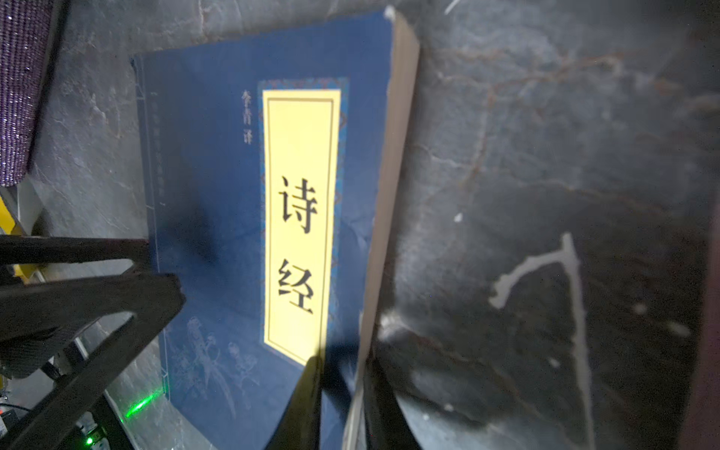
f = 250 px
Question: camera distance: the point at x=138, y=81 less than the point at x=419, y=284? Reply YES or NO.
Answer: NO

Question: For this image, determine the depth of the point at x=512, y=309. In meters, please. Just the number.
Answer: 0.070

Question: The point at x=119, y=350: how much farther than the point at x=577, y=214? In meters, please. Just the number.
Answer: 0.031

